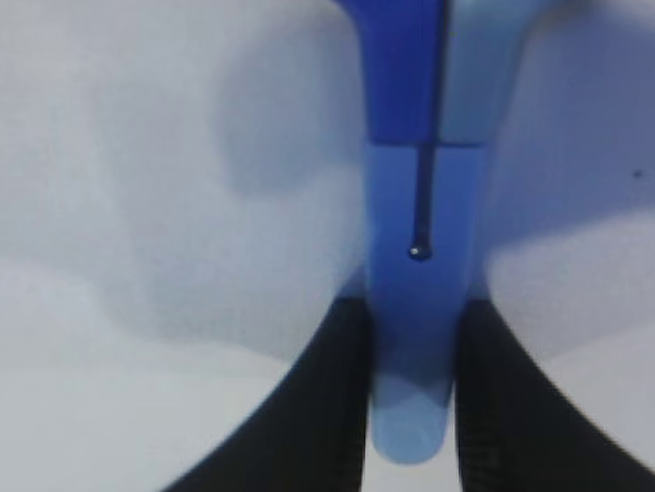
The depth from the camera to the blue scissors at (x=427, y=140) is 9.3 centimeters.
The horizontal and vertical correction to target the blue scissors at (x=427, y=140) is 0.1 centimeters to the right and 4.3 centimeters up.
